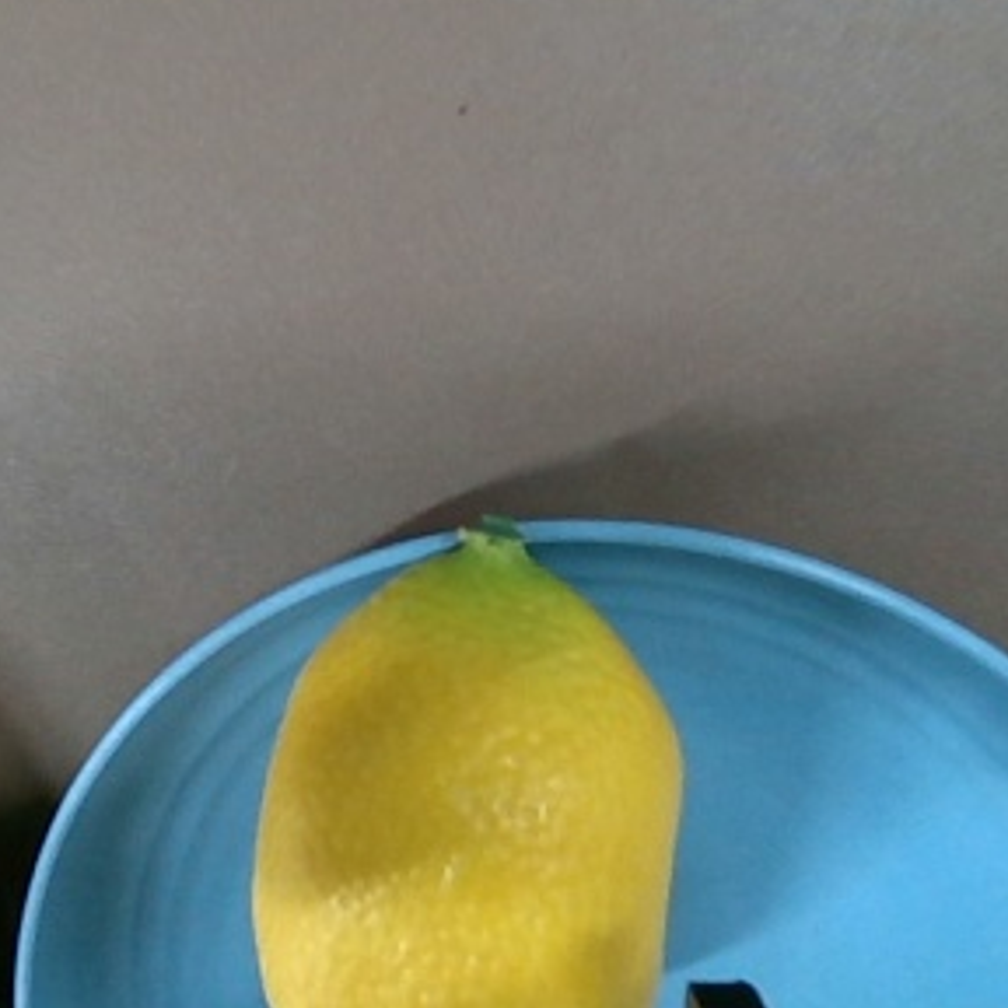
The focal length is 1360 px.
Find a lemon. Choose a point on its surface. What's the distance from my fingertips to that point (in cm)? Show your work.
Where the fingertips would meet: at (290, 1006), depth: about 16.4 cm
Lemon: at (477, 768), depth: about 17.2 cm
Ahead = object depth - fingertip depth = 17.2 - 16.4 = 0.8 cm
Right of the fingertips: about 2.3 cm
Down from the fingertips: about -2.7 cm
Straight-line distance = sqrt(ahead^2 + right^2 + down^2) = sqrt(0.8^2 + 2.3^2 + (-2.7)^2) = 3.6 cm
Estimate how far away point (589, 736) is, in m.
0.176
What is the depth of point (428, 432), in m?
0.219
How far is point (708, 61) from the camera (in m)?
0.197
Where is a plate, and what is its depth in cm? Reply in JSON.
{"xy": [974, 918], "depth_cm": 20.8}
